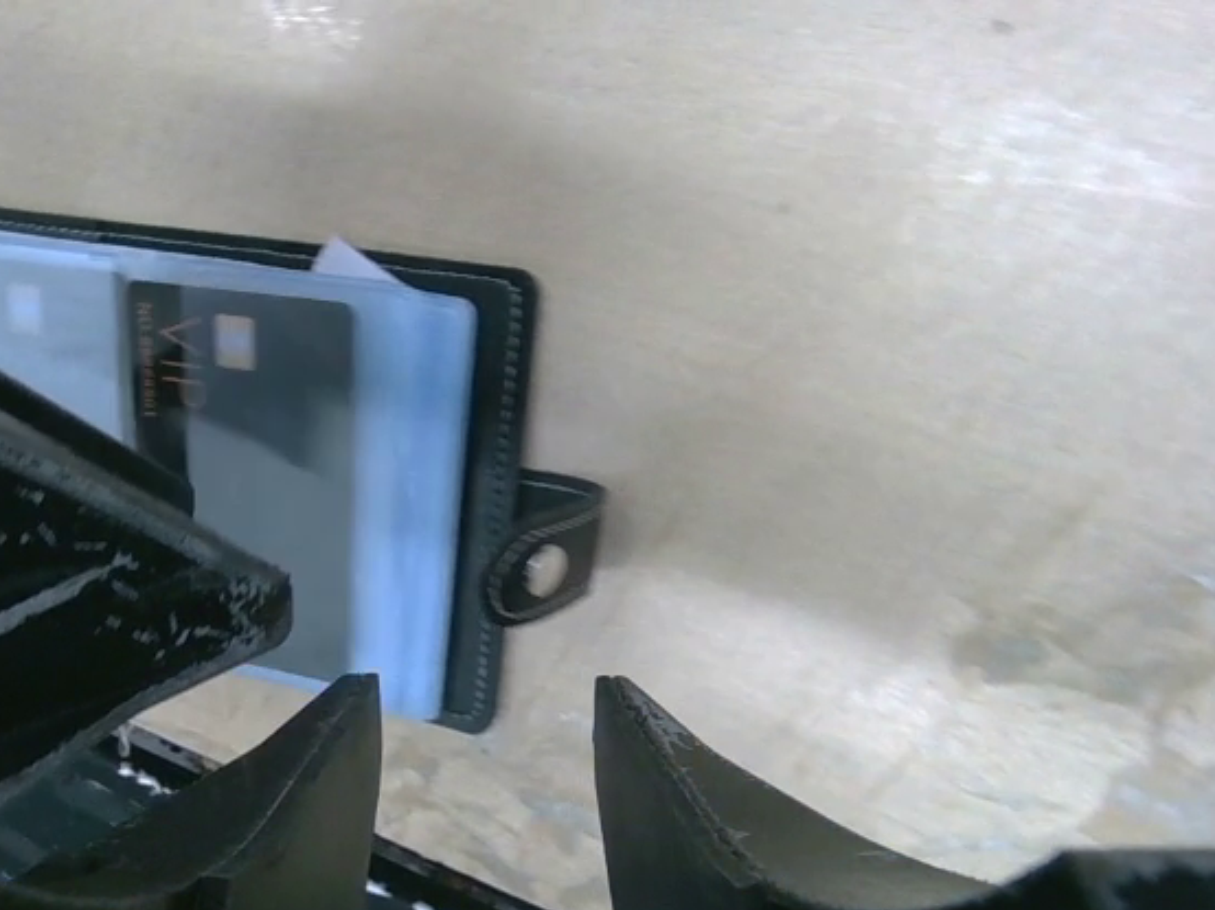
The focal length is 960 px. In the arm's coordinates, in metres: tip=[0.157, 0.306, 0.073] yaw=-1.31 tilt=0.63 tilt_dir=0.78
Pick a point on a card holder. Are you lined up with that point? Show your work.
Card holder: at (534, 509)
Going straight down, the gripper lands at: (579, 593)
Error right in the image ≈ -0.010 m
Error up in the image ≈ 0.017 m
Image right, in the arm's axes = (cos(yaw), sin(yaw)) = (cos(-1.31), sin(-1.31)) = (0.258, -0.966)
Image up, in the arm's axes = (-sin(yaw), cos(yaw)) = (0.966, 0.258)
Move = error right × image right + error up × image up = -0.010 × (0.258, -0.966) + 0.017 × (0.966, 0.258) = (0.014, 0.014) m
Target = tip + move = (0.157, 0.306) + (0.014, 0.014) = (0.171, 0.320) m
Distance to move = √(0.014² + 0.014²) = 0.01980 m
Lined up (within 0.02 m)? 0.01980 < 0.02, so yes
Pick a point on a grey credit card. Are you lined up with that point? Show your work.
Grey credit card: at (242, 356)
Going straight down, the gripper lands at: (579, 593)
Error right in the image ≈ -0.071 m
Error up in the image ≈ 0.048 m
Image right, in the arm's axes = (cos(yaw), sin(yaw)) = (cos(-1.31), sin(-1.31)) = (0.258, -0.966)
Image up, in the arm's axes = (-sin(yaw), cos(yaw)) = (0.966, 0.258)
Move = error right × image right + error up × image up = -0.071 × (0.258, -0.966) + 0.048 × (0.966, 0.258) = (0.028, 0.081) m
Target = tip + move = (0.157, 0.306) + (0.028, 0.081) = (0.185, 0.387) m
Distance to move = √(0.028² + 0.081²) = 0.086 m
Lined up (within 0.02 m)? 0.086 ≥ 0.02, so no
